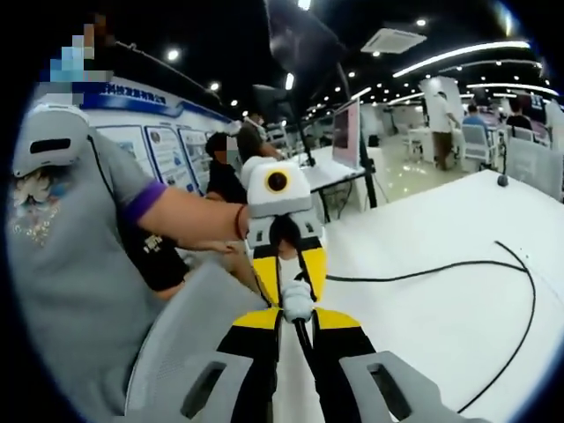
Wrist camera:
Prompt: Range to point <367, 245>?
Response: 45.6 cm

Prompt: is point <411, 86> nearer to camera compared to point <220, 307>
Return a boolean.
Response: False

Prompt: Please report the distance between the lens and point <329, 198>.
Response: 253.2 cm

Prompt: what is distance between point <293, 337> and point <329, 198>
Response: 236.1 cm

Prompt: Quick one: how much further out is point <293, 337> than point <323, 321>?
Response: 19.7 cm

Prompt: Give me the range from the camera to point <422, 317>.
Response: 22.1 cm

